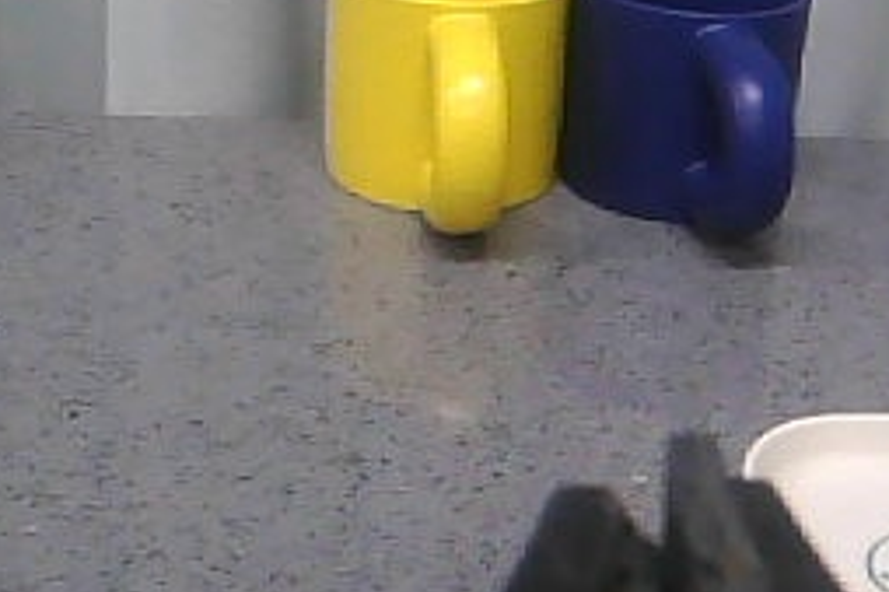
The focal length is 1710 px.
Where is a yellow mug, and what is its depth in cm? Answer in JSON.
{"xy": [446, 22], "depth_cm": 57.6}
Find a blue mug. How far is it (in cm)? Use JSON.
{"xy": [687, 36], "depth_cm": 59.0}
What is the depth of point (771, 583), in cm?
9.9
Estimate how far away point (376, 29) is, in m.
0.59
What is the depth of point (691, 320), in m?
0.56
